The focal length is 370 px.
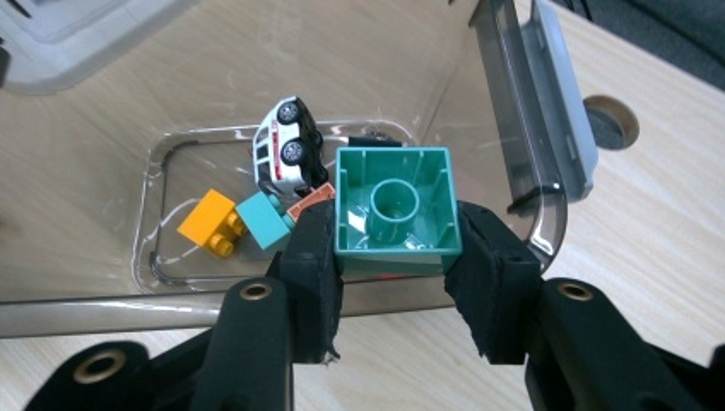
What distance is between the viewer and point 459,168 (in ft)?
0.648

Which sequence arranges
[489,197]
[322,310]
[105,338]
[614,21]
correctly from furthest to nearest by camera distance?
[614,21] > [105,338] > [489,197] > [322,310]

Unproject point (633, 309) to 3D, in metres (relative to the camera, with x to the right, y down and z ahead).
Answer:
(0.177, 0.068, 0.241)

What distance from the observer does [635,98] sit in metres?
0.296

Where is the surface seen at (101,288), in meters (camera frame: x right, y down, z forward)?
(-0.167, 0.054, 0.237)

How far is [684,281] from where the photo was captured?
0.812ft

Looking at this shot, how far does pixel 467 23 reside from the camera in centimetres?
17.7

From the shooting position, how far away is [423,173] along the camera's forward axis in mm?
100

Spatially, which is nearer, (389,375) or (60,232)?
(389,375)

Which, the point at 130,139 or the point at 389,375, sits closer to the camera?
the point at 389,375

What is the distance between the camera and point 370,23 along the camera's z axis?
0.219 meters

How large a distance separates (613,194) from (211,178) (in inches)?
11.38

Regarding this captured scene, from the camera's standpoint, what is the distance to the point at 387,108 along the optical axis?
0.275 meters

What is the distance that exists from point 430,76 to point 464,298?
171 mm

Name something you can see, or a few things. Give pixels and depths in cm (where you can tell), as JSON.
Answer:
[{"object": "white toy car", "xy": [286, 146], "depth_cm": 22.1}, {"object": "green brick", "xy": [394, 209]}, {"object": "orange brick", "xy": [211, 223], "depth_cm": 21.5}, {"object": "teal brick", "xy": [264, 220], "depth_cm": 21.7}]

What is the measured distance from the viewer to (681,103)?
296 mm

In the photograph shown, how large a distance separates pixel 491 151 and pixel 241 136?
0.602 feet
